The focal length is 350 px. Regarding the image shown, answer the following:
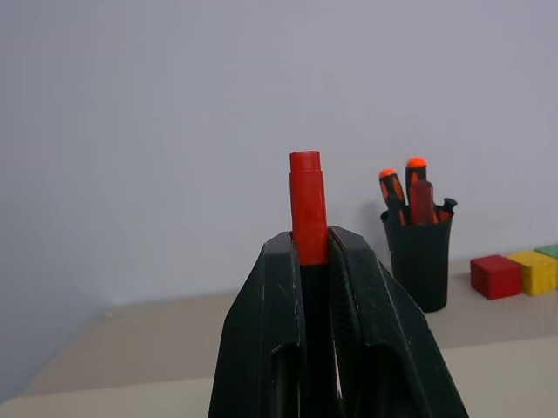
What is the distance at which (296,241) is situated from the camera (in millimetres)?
94

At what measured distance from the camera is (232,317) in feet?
0.22

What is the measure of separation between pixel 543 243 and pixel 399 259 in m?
0.28

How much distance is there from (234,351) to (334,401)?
3.5 cm

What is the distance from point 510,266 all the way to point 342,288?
18.10 inches

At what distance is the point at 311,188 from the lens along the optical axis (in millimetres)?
96

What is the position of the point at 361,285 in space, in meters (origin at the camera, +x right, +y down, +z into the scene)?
(0.016, 0.015, 0.068)

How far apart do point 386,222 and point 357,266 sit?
0.38 m

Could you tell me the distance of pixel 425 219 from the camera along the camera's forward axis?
0.40 meters

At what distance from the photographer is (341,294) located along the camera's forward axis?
0.233 feet

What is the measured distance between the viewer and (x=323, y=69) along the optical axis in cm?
48.5

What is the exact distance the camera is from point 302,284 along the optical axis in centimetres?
8.8

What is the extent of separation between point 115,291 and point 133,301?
33 millimetres

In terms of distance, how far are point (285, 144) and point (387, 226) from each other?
18.6 centimetres

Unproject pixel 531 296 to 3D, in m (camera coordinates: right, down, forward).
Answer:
(0.313, 0.107, 0.425)

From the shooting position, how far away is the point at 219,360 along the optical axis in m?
0.06

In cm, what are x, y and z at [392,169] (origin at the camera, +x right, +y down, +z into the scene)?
(15.2, -5.5, 46.2)

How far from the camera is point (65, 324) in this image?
56.9cm
